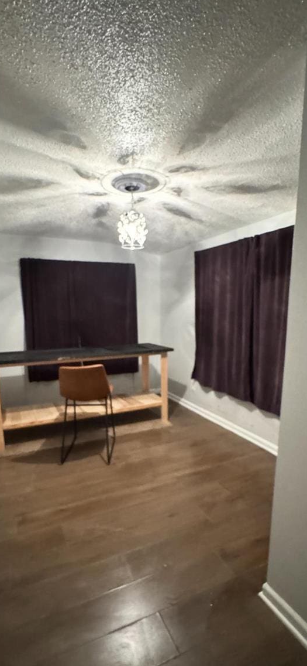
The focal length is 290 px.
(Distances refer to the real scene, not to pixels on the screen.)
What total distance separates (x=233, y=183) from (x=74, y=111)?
1059 mm

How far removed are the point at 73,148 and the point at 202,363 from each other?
2.53 meters

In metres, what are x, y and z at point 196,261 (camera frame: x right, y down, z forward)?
(0.51, -0.83, 3.31)

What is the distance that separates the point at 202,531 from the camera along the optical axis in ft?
5.46

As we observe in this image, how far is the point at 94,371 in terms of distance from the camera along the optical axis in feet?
7.61

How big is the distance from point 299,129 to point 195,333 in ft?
7.82

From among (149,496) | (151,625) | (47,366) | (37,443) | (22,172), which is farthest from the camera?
(47,366)

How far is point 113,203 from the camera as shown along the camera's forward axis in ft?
7.12

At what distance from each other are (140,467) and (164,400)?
930 mm

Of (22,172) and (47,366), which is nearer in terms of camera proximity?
(22,172)

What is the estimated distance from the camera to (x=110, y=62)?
914 mm

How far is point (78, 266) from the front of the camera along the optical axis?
3543mm

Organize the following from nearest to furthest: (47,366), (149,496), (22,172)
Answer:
(22,172) < (149,496) < (47,366)

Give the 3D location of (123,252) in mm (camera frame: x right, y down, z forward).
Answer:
(-406, -1085, 3818)

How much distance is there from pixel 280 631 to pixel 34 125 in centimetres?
231

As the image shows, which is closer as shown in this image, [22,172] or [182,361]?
[22,172]

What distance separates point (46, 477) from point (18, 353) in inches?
50.7

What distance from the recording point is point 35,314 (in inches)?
133

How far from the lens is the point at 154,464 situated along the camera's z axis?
2.38m

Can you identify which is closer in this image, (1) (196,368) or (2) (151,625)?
(2) (151,625)

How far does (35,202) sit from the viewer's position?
221cm

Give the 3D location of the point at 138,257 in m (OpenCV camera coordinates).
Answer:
(-0.21, -1.05, 3.95)

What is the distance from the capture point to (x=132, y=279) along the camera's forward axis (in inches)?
151
